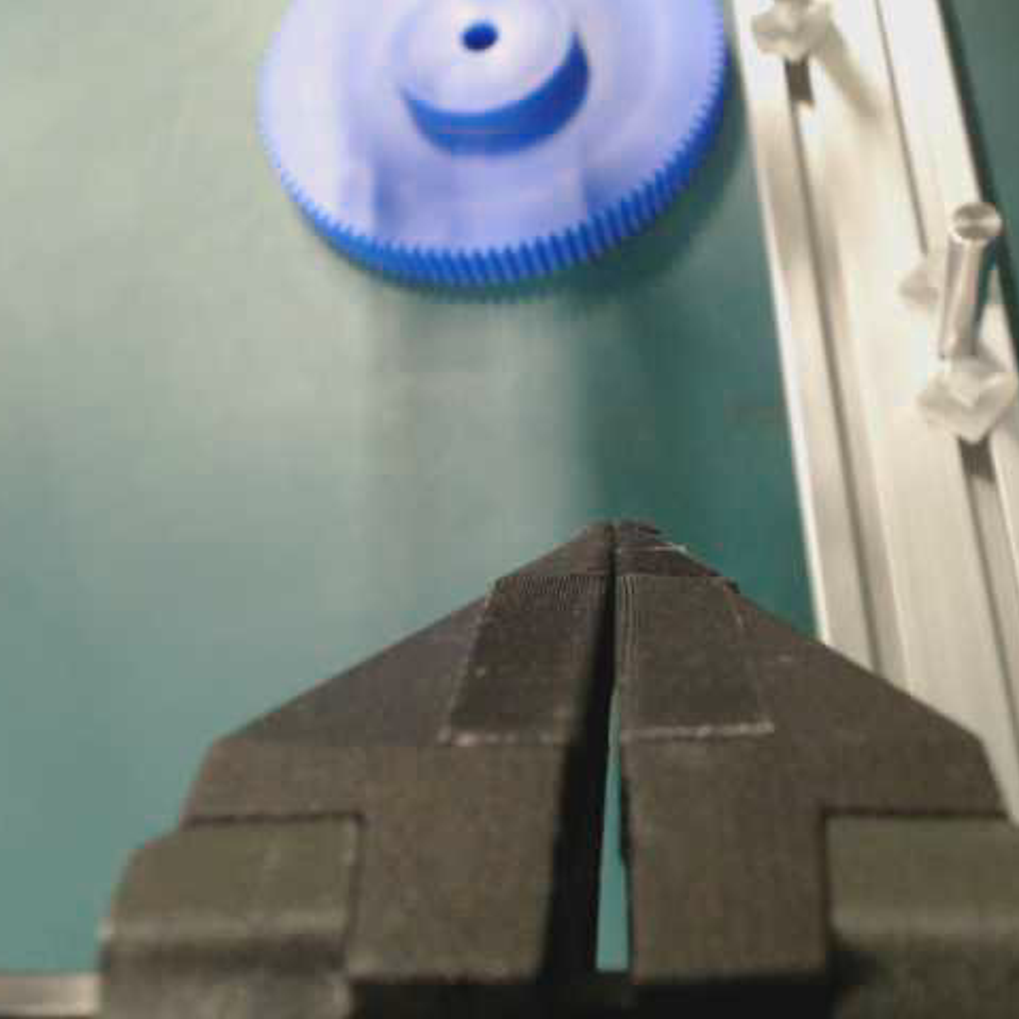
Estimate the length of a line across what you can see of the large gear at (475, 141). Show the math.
True size: about 14.2 cm
Opposite edges: (264, 141), (711, 141)
Size in the image = 711 - 264 = 447 px
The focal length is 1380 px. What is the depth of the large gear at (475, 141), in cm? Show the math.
Depth = focal length * true size / size in the image = 1380 * 14.2 / 447 = 43.8 cm
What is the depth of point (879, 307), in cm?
38.4
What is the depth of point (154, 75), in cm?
47.8
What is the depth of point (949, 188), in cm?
39.3
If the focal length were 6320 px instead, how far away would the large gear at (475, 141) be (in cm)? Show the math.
Depth = focal length * true size / size in the image = 6320 * 14.2 / 447 = 200.8 cm
